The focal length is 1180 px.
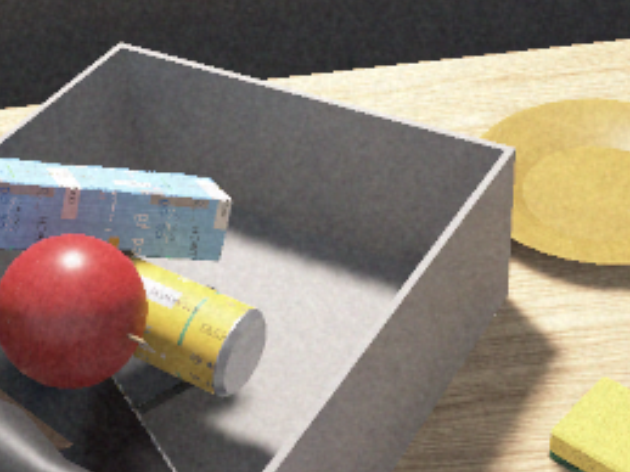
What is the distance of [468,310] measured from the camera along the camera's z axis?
28.22 inches

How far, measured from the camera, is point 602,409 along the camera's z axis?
2.199 feet

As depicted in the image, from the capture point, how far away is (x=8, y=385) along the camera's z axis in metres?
0.694

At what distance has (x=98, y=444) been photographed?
0.669 metres

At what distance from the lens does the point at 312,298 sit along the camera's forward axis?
31.10 inches

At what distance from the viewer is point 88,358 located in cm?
59.1

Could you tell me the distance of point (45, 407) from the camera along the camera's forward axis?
2.245 ft

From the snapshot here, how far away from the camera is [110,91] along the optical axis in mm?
833
